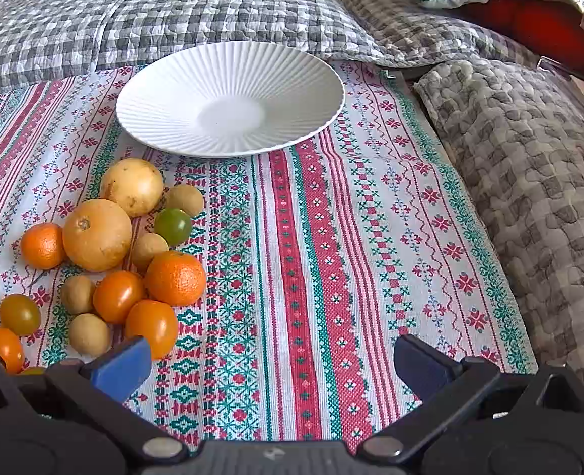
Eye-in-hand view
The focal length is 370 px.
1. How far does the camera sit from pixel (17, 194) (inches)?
10.8 in
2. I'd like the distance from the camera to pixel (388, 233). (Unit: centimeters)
27.8 cm
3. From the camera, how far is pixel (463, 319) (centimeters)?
23.5 cm
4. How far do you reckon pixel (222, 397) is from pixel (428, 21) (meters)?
0.513 m
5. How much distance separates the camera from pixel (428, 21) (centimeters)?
43.4 cm
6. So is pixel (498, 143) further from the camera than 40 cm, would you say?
nope
